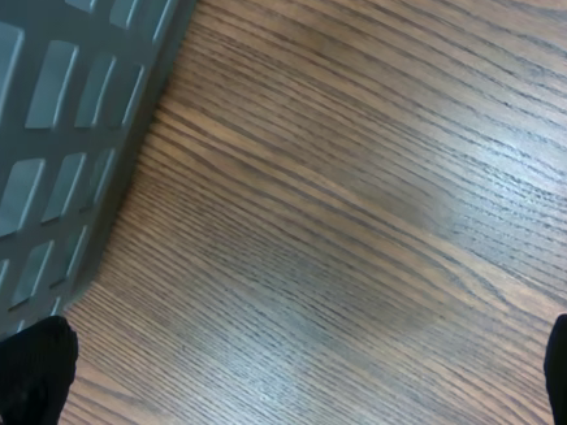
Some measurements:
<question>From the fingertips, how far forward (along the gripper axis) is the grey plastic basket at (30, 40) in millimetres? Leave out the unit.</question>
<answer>44</answer>
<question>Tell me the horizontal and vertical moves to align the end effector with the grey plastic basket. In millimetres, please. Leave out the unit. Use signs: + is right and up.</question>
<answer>-69, 60</answer>
